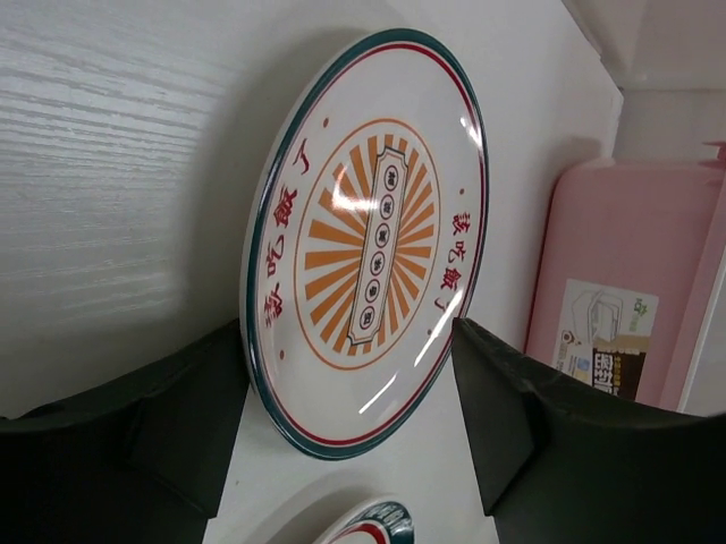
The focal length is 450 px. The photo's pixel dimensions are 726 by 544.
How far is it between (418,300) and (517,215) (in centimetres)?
17.1

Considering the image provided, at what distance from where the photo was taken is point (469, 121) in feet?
0.739

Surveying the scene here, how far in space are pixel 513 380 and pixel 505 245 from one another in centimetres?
28.6

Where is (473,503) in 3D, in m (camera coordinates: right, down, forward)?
(0.112, 0.236, 0.461)

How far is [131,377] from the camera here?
9.3cm

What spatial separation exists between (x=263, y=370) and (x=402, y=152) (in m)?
0.116

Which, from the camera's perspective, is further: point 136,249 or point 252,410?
point 252,410

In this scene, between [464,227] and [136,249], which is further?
[464,227]

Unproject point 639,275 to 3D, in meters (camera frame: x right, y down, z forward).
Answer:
(0.247, -0.002, 0.398)

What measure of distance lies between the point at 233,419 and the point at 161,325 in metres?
0.034

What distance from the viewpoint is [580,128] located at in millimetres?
491

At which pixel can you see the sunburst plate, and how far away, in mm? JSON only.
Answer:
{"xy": [363, 244], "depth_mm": 188}

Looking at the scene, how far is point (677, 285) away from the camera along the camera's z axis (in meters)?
0.377

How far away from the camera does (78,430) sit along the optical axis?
0.204ft

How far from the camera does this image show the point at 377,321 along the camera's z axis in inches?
8.42

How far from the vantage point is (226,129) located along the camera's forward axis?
0.127 m

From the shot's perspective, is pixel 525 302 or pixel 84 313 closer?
pixel 84 313

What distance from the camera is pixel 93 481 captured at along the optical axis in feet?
0.215
